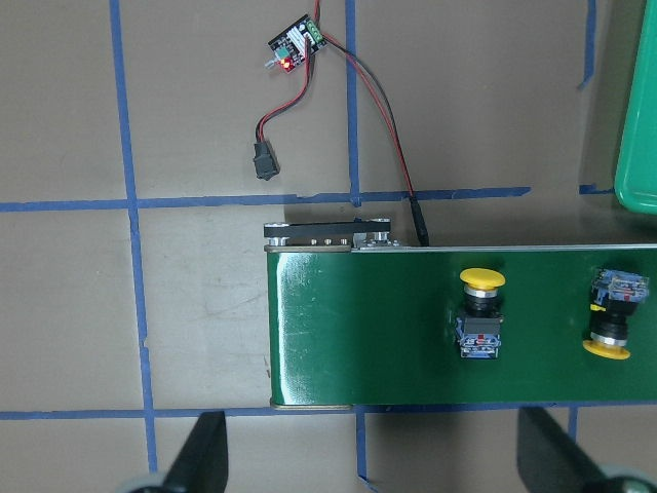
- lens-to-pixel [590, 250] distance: 17.4 inches.
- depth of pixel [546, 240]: 20.3 inches.
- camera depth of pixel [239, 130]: 19.9 inches.
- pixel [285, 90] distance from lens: 19.6 inches.
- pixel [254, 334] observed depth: 21.0 inches.
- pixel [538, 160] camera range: 19.8 inches.
